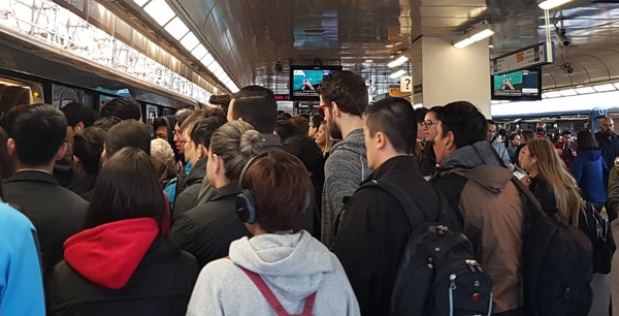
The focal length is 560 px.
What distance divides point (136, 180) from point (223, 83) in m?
18.0

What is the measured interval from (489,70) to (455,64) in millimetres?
837

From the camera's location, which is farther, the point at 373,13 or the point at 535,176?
the point at 373,13

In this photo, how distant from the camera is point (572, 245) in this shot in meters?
2.93

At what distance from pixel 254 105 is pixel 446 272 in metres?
1.93

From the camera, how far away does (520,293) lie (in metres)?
2.94

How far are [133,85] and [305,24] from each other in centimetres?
402

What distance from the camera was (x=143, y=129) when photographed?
10.4 feet

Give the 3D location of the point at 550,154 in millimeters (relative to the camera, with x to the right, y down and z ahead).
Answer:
(1918, -35, 4653)

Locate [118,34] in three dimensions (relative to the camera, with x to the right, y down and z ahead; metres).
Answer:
(-3.42, -2.20, 9.73)

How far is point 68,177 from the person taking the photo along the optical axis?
344 cm

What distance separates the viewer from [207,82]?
20.7 metres

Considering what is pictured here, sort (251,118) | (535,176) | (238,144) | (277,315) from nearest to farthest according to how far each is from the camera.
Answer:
1. (277,315)
2. (238,144)
3. (251,118)
4. (535,176)

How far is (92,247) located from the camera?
1.79m

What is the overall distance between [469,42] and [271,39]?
4.64 meters

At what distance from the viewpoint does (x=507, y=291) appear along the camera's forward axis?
2.92 meters

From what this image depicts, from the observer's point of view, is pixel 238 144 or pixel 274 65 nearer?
pixel 238 144

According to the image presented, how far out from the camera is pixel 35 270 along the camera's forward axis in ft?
5.13

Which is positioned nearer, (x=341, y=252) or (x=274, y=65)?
(x=341, y=252)

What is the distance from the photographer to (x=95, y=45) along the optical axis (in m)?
8.63

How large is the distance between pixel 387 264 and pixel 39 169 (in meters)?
1.63

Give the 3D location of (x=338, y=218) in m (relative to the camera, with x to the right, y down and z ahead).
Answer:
(0.14, 0.30, 2.86)

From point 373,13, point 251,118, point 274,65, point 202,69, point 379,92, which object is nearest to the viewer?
point 251,118
